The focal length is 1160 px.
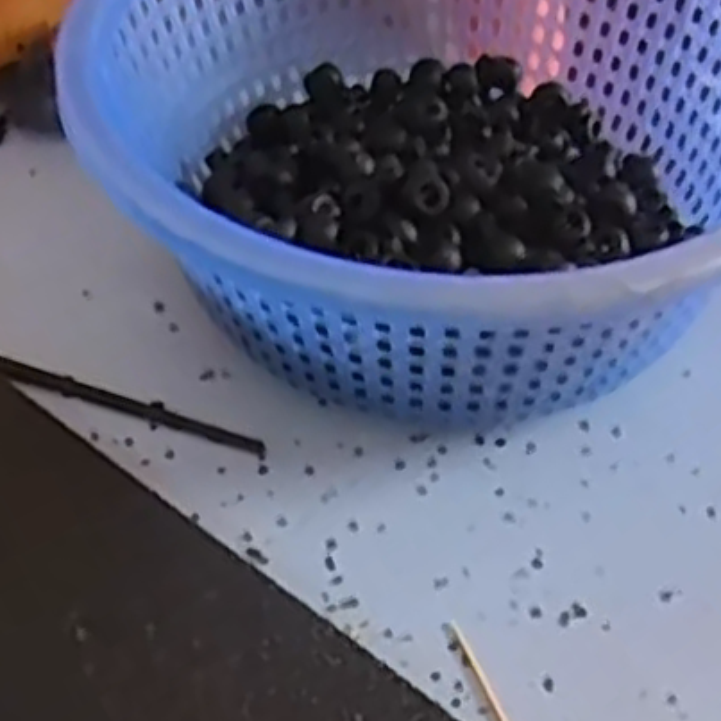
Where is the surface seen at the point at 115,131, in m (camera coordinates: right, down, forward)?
(-0.078, -0.073, 0.379)

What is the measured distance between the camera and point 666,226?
473 mm

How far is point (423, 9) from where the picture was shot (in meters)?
0.550

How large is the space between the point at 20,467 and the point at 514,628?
0.174 meters

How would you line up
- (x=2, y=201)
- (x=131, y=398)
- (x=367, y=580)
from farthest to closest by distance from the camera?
(x=2, y=201)
(x=131, y=398)
(x=367, y=580)

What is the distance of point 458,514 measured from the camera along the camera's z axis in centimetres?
39.9

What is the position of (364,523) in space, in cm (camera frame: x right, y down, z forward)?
(0.1, 5.6, 39.7)

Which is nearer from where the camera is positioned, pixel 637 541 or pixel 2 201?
pixel 637 541

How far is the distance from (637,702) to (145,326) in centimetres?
23.6

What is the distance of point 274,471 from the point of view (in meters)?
0.414

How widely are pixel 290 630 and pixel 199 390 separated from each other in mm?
117

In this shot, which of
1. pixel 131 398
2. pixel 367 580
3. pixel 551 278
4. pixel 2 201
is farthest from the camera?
pixel 2 201

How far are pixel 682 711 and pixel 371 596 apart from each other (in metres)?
0.104

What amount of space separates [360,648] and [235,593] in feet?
0.141

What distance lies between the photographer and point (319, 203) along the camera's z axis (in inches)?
17.32

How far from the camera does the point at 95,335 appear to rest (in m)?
0.461

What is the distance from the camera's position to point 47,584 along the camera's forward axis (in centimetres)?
36.5

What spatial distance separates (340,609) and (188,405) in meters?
0.105

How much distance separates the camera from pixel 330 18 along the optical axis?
54.1 centimetres

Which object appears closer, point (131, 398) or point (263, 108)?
point (131, 398)

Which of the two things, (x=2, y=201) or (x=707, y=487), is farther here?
(x=2, y=201)

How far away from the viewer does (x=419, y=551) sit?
0.388 meters

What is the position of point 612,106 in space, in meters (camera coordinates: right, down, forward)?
(0.117, -0.118, 0.536)
